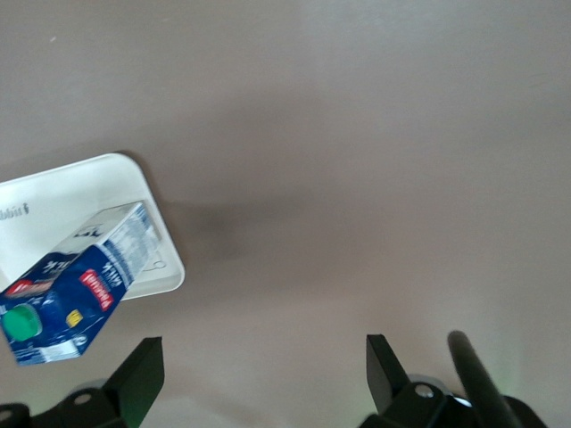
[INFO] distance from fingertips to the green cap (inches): 10.8
